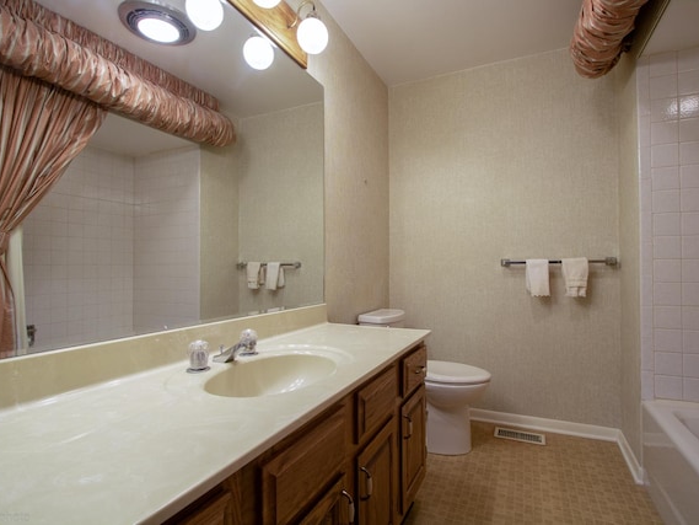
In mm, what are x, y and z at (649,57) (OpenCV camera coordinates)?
(1450, -993, 1675)

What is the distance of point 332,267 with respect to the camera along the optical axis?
1.86 metres

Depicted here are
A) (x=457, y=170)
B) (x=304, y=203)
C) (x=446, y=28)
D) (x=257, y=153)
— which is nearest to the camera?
(x=257, y=153)

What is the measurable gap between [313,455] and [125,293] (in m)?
0.64

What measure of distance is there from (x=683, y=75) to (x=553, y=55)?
29.8 inches

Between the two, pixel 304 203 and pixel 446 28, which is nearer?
pixel 304 203

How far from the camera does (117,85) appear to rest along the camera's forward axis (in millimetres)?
910

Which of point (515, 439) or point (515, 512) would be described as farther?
point (515, 439)

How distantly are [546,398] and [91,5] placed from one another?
2713 millimetres

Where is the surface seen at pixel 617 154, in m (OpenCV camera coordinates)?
(1.57, -0.64, 2.04)

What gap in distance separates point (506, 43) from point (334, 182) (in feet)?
4.56

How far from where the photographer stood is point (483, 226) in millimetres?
2350

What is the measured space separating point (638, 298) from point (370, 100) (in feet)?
6.30

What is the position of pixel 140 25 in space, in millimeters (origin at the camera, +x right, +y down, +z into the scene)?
(-568, -645, 969)

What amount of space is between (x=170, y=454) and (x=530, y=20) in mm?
2469

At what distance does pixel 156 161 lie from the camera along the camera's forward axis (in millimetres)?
1017

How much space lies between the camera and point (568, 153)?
2.15m

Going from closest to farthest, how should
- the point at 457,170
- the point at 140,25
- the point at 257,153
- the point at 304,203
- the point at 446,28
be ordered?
the point at 140,25 → the point at 257,153 → the point at 304,203 → the point at 446,28 → the point at 457,170

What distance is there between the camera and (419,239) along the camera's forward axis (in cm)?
255

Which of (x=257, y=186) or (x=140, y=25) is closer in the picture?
(x=140, y=25)

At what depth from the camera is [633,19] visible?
1.43 metres

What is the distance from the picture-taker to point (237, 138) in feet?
4.37

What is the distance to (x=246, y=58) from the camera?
1.36 metres
